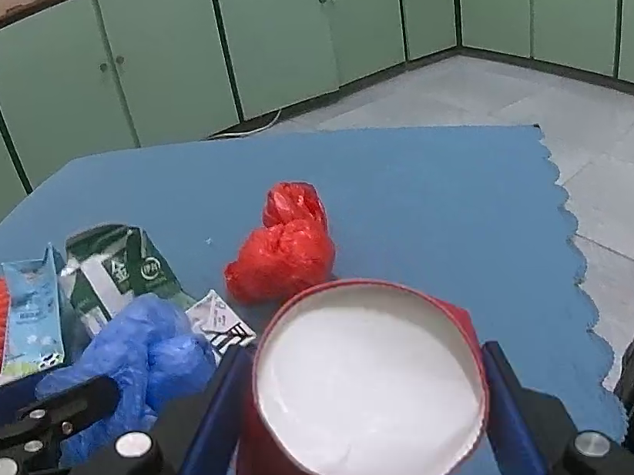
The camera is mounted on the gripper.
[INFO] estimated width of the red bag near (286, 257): 5.0 cm
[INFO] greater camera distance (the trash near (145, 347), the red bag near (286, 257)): The red bag
